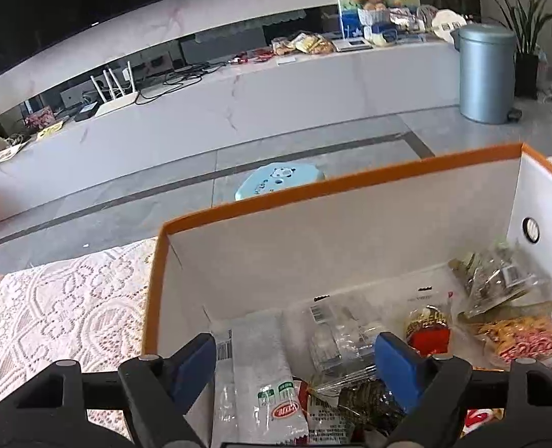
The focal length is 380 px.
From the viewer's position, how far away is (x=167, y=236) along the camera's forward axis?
0.26 meters

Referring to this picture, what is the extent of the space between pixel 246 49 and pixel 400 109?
752 mm

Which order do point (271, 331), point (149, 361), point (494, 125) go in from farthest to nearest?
1. point (494, 125)
2. point (271, 331)
3. point (149, 361)

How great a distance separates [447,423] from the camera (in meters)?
0.06

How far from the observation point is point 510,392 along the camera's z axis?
69 mm

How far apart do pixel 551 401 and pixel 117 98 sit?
1.81 meters

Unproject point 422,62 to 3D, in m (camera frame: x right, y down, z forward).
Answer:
(0.603, -0.687, 1.417)

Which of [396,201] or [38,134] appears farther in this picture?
[38,134]

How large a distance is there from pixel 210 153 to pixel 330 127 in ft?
1.69

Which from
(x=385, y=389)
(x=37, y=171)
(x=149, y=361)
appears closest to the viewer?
(x=149, y=361)

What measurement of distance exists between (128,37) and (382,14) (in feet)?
3.65

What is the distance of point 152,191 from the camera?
1446 millimetres

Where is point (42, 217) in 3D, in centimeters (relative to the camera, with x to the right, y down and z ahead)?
(-109.6, -4.9, 154.6)

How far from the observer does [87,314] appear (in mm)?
375

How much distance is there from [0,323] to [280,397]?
15.93 inches

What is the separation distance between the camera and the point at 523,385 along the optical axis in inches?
2.76

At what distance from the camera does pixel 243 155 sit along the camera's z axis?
1504mm

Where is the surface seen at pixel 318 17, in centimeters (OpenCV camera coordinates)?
(18.3, -95.6, 156.9)

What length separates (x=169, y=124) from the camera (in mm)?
1506

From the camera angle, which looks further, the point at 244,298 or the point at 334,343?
the point at 244,298

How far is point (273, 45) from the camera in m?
1.59

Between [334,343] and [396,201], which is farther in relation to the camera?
[396,201]

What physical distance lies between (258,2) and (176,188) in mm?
883
